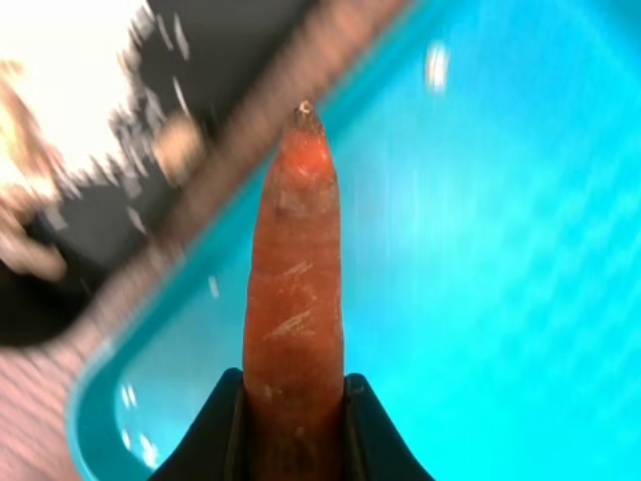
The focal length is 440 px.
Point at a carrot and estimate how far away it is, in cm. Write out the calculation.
Position in the image: (291, 333)
Opposite edges: (249, 291), (339, 291)
Apparent size = 339 - 249 = 90 px
Actual size ≈ 1.8 cm
Distance = focal length × actual size / apparent size = 440 × 1.8 / 90 = 8.8 cm
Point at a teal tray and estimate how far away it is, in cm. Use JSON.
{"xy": [529, 178], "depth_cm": 18.4}
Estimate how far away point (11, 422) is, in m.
0.193
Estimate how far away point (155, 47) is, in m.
0.163
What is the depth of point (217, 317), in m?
0.188
